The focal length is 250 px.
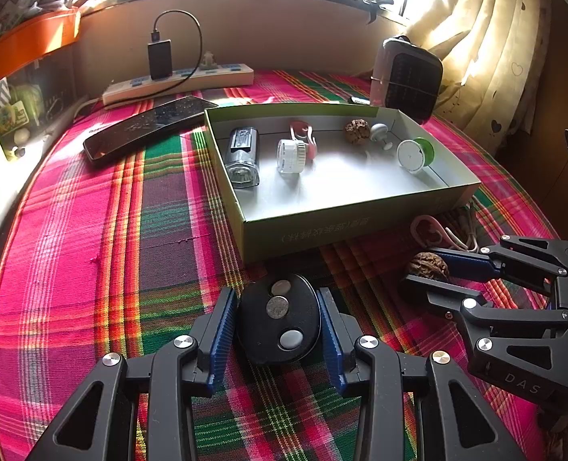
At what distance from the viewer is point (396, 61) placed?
26.0cm

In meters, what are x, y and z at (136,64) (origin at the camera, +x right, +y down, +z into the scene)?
(-0.310, -0.357, 0.369)

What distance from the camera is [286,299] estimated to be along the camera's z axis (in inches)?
4.42

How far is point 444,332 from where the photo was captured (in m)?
0.125

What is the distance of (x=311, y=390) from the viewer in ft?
0.329

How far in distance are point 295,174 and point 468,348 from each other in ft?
0.568

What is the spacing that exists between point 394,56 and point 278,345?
366mm

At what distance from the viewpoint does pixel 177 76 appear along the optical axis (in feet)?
1.034

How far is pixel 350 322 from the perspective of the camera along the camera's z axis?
0.091 m

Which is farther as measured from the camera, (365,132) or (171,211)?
(365,132)

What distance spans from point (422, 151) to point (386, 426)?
0.778 ft

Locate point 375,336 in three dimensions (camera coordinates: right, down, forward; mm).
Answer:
(51, 58, 122)

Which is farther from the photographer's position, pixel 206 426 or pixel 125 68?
pixel 125 68

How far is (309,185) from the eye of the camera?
0.194m

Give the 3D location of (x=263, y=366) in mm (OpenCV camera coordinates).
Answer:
(-9, 66, 106)

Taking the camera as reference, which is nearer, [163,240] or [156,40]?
[163,240]

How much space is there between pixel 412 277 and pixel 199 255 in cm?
12.7

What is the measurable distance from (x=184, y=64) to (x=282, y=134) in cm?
37.3

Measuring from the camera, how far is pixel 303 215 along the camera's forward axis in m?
0.123

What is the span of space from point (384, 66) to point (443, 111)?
55.1 centimetres

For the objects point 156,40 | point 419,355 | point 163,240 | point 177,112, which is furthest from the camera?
point 156,40

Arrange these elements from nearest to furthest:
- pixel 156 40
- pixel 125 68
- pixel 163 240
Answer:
pixel 163 240 → pixel 156 40 → pixel 125 68

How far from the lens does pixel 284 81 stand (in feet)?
1.312
